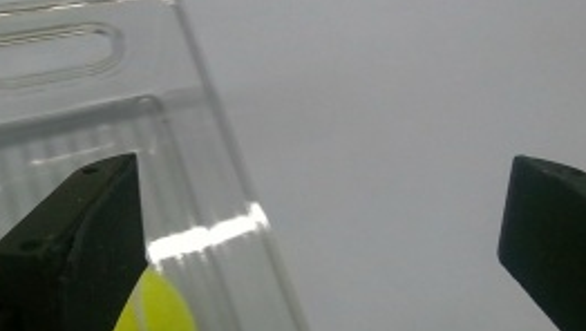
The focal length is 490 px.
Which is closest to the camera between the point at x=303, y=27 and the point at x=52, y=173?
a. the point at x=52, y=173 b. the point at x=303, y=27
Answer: a
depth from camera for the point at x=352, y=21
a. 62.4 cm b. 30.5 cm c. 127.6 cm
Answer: b
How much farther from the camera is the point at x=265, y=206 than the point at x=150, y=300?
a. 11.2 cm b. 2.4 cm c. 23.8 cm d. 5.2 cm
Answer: d
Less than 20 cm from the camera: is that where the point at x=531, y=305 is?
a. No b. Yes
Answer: a
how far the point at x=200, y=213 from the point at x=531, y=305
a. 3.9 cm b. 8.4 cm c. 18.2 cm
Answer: c
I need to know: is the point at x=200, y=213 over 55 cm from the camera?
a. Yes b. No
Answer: b
